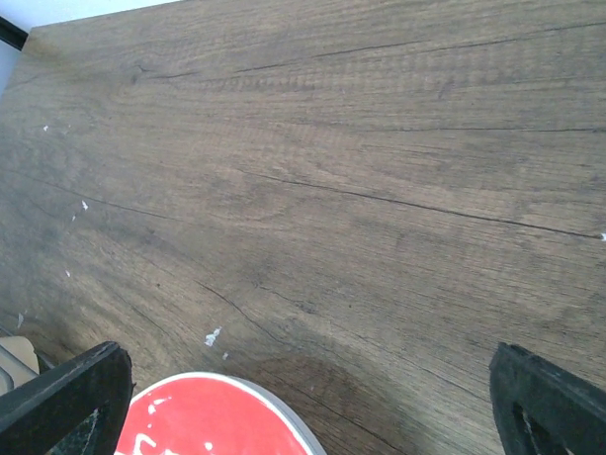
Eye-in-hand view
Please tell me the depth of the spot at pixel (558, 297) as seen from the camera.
0.166 metres

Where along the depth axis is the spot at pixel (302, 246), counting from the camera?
0.243 metres

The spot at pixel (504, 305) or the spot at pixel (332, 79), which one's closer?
the spot at pixel (504, 305)

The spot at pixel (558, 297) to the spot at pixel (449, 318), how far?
0.047 metres

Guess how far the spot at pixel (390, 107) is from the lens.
0.236 metres

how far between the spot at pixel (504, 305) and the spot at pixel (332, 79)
0.180 metres

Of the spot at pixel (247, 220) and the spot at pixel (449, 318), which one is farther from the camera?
the spot at pixel (247, 220)

